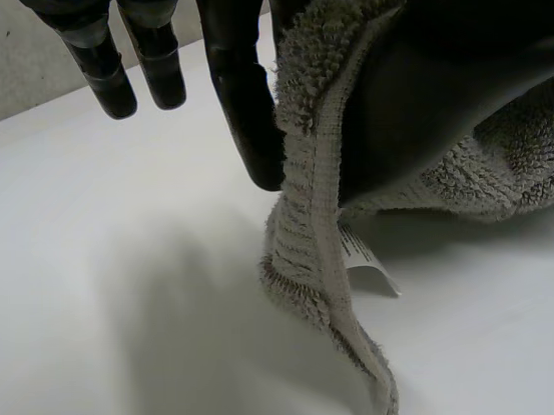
### please estimate depth for point column 5, row 373
I need it in inches. Reply in plain English.
From the viewpoint of this photo, point column 5, row 373 is 11.1 inches away.

### how about point column 194, row 66, is it farther than 18 inches from the camera
Yes

### Depth-wise, point column 378, row 311 or point column 66, row 116: which comes first? Reply in plain English.
When point column 378, row 311 and point column 66, row 116 are compared by distance to the camera, the closer is point column 378, row 311.

